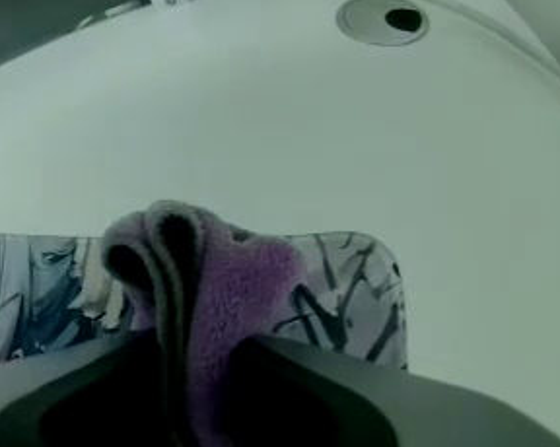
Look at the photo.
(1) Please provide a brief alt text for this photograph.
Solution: Gripper holding folded cloth above a table
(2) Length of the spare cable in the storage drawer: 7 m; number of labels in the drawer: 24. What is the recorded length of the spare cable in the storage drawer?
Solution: The recorded length of the spare cable is 7 m.
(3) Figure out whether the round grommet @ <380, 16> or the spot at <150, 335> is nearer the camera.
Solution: The spot at <150, 335> is nearer the lens.
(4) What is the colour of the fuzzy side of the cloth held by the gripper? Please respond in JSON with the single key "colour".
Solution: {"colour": "purple"}
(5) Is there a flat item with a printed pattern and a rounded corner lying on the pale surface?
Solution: Yes, there is.
